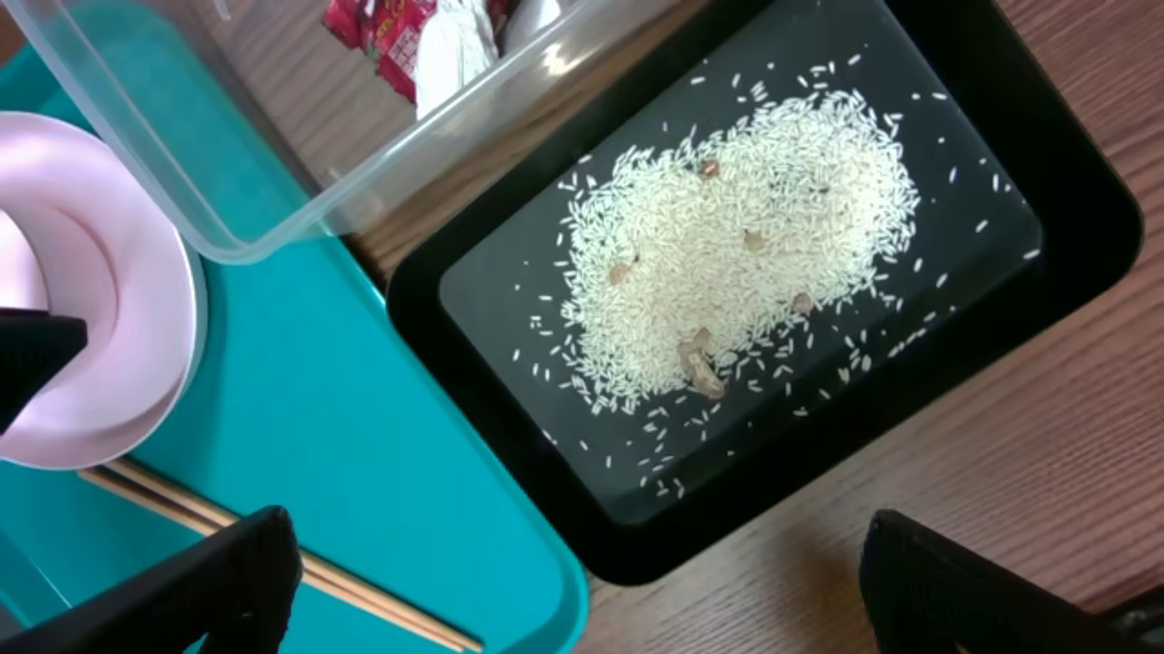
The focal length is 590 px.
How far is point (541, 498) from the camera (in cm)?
28.5
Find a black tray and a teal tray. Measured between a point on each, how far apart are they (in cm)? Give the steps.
Black tray: at (939, 48), depth: about 25.6 cm
Teal tray: at (317, 427), depth: about 32.3 cm
Gap in the image plane: about 35.0 cm
Depth gap = 32.3 - 25.6 = 6.7 cm
Total distance = sqrt(gap in the image plane^2 + depth gap^2) = sqrt(35.0^2 + 6.7^2) = 35.6 cm
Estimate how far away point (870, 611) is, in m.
0.09
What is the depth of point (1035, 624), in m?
0.06
